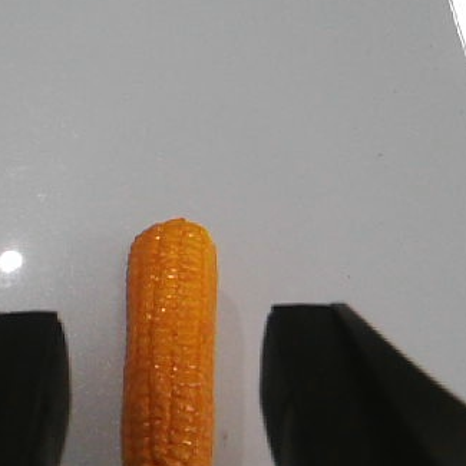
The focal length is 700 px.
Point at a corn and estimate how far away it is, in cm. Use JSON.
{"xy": [172, 274], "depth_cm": 32.2}
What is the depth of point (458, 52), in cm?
46.0
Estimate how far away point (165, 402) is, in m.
0.291
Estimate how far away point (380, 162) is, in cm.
40.9
